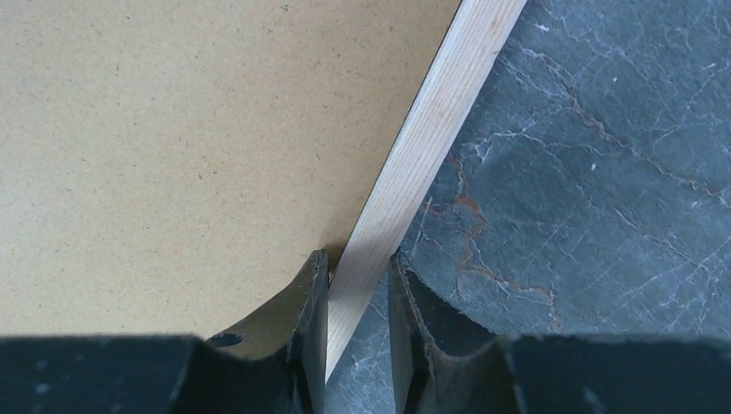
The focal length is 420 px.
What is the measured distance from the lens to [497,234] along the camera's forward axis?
0.517 feet

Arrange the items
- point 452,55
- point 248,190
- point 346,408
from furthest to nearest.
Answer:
point 346,408, point 248,190, point 452,55

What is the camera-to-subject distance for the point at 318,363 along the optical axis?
0.11m

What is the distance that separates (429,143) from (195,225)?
0.09 metres

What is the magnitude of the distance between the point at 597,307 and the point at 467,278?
5.3cm

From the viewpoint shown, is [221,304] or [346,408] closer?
[221,304]

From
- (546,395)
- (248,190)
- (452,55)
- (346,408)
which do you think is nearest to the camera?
(546,395)

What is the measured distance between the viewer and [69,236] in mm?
158

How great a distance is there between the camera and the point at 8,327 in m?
0.17

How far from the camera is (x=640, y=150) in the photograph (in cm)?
14.4

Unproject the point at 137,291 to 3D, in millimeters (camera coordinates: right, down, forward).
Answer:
(-90, 33, 164)

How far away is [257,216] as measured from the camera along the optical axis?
151 millimetres

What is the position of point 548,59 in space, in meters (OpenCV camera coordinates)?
(0.060, -0.048, 0.137)

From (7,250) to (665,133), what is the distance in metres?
0.24

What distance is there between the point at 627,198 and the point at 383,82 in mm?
96

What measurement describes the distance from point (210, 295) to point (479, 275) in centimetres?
10.5

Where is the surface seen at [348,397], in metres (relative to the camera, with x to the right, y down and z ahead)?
(-0.007, 0.085, 0.185)

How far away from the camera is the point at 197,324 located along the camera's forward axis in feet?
0.55

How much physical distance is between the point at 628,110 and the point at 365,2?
9.4cm

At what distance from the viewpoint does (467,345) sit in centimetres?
7.1

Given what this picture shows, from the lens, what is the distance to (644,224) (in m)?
0.15

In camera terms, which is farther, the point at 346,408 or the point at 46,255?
the point at 346,408
